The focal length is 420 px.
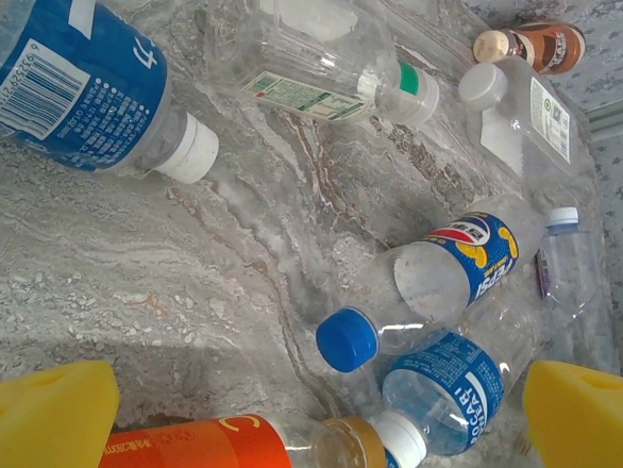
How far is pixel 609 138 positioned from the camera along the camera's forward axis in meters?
0.70

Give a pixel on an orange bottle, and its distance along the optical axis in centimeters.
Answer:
(202, 451), 15.1 centimeters

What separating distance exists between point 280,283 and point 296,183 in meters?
0.06

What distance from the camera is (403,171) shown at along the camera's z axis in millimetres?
334

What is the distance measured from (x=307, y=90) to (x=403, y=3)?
21.3 centimetres

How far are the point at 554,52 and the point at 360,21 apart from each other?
13.14 inches

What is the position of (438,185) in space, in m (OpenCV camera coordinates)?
(0.111, -0.042, 0.362)

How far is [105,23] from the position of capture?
5.59 inches

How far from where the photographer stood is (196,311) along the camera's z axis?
210mm

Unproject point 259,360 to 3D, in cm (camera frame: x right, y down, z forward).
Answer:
(-2.8, 6.9, 22.8)

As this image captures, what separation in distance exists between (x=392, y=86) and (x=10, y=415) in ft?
0.80

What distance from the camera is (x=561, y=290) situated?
1.416 ft

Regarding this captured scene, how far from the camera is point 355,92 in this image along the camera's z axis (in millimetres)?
235

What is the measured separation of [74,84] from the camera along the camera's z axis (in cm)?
13.3

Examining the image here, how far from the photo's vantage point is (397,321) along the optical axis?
0.721ft

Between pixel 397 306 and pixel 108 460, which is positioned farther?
pixel 397 306

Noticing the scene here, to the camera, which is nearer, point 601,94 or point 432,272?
point 432,272

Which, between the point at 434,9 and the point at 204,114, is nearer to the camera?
the point at 204,114
